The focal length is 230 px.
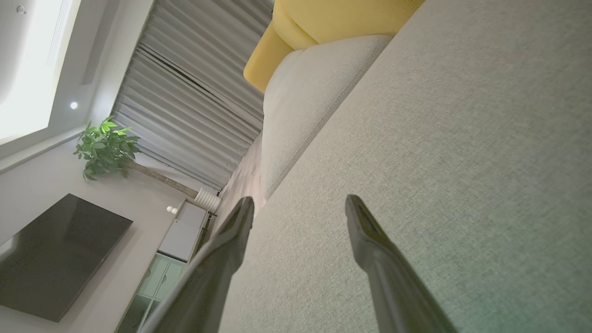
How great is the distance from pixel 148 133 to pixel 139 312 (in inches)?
109.05

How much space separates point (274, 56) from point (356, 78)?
91.72 inches

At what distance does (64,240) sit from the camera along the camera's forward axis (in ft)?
6.801

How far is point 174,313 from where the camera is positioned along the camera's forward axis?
69 millimetres

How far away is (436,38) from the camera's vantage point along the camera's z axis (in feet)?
0.854

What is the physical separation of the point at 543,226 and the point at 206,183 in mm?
4442

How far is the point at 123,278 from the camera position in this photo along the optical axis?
7.361ft

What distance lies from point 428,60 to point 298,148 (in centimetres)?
39.6

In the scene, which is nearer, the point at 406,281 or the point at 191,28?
the point at 406,281

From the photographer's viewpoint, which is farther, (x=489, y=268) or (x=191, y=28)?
(x=191, y=28)

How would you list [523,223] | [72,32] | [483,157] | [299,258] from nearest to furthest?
[523,223] → [483,157] → [299,258] → [72,32]

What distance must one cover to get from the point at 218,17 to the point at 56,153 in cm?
273.9

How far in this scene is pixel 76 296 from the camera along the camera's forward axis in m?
1.827

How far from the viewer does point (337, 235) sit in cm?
22.8

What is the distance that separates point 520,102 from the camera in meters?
0.149

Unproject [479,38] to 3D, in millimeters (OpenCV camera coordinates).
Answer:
(171, -137, 205)

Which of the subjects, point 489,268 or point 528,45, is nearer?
point 489,268

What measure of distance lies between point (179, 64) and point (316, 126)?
3.548 meters

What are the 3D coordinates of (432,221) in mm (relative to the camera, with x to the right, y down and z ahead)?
(97, 26, 161)

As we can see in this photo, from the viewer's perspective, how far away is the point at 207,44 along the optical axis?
3161 millimetres

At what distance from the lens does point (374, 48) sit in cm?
54.1

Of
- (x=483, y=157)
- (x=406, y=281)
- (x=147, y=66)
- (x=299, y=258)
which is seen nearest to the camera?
(x=406, y=281)

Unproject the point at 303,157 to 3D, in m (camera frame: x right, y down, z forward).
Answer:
(0.013, -0.052, 0.423)
